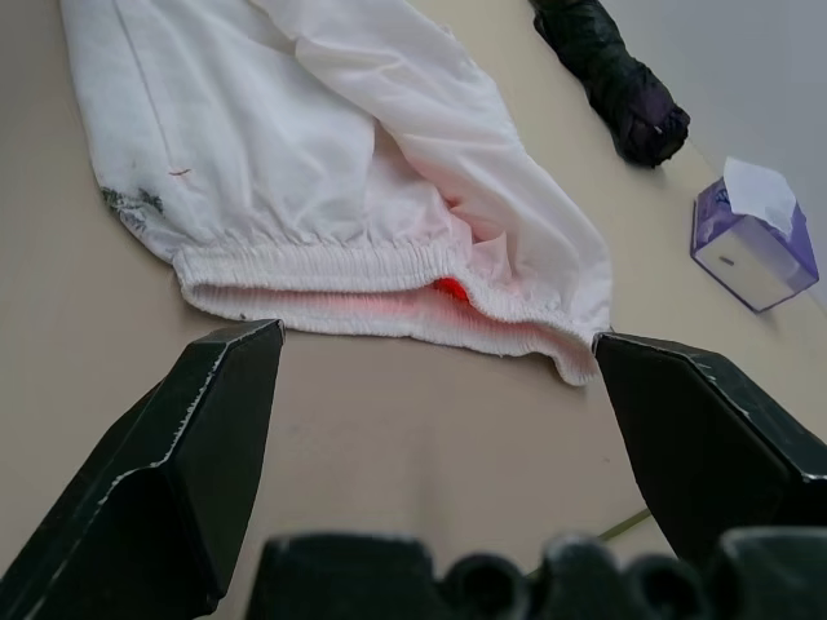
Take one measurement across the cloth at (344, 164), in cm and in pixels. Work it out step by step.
Real size ≈ 26.3 cm
Opposite edges: (83, 115), (576, 208)
Size in the image = √((576 − 83)² + (208 − 115)²) = 502 px
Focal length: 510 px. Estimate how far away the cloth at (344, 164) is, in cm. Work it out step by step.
Distance from the camera = focal length × real size / size in the image = 510 × 26.3 / 502 = 26.7 cm
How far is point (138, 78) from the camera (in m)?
0.248
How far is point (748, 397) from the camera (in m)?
0.065
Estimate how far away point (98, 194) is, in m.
0.206
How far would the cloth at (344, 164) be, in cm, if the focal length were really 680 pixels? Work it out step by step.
Distance from the camera = focal length × real size / size in the image = 680 × 26.3 / 502 = 35.6 cm
